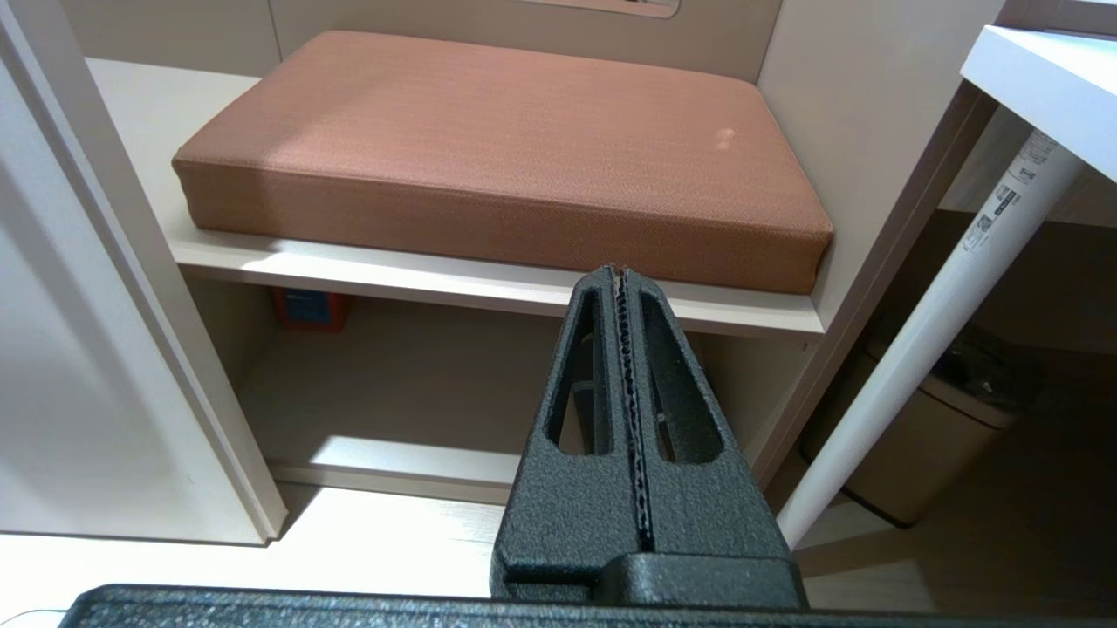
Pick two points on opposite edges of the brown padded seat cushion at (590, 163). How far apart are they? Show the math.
True span ~ 66.0 cm
Edges: (209, 122), (812, 188)
Apparent span = sqrt((812 - 209)**2 + (188 - 122)**2) = 607 px
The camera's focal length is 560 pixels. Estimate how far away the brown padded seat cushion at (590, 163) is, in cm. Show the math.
Distance = focal length * true span / apparent span = 560 * 66.0 / 607 = 60.9 cm
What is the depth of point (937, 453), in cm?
76.3
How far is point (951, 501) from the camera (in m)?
0.941
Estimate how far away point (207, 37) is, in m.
0.886
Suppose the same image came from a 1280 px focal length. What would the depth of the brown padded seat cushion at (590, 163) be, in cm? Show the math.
Distance = focal length * true span / apparent span = 1280 * 66.0 / 607 = 139.2 cm
